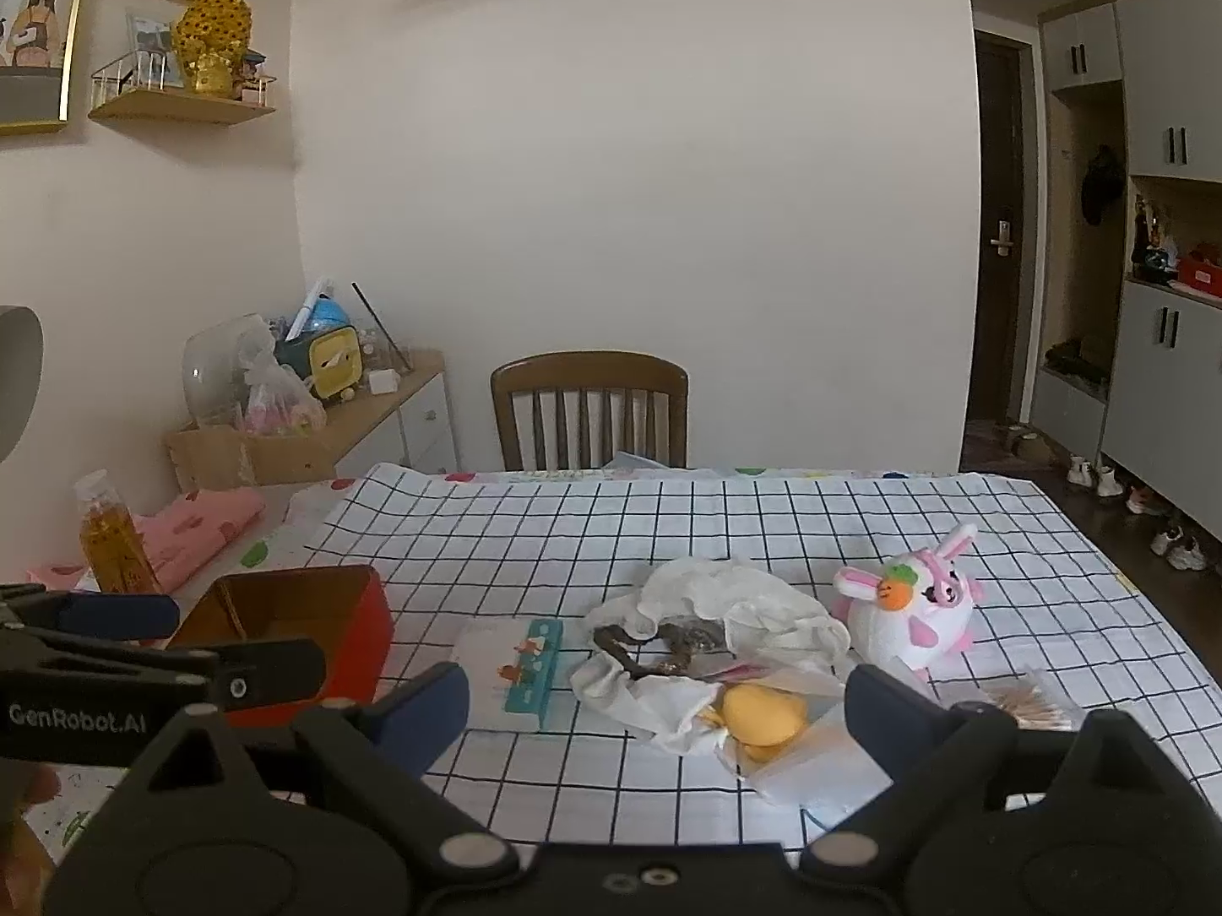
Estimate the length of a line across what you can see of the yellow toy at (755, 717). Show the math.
Actual size: about 4.5 cm
Edge pixels: (733, 737), (785, 692)
Apparent size = sqrt((785 - 733)^2 + (737 - 692)^2) = 69 px
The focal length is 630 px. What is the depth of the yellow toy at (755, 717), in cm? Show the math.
Depth = focal length * actual size / apparent size = 630 * 4.5 / 69 = 41.1 cm
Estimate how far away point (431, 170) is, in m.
1.181
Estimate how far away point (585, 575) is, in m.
0.603
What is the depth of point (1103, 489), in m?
2.228
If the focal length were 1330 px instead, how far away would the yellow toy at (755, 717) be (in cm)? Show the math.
Depth = focal length * actual size / apparent size = 1330 * 4.5 / 69 = 86.7 cm
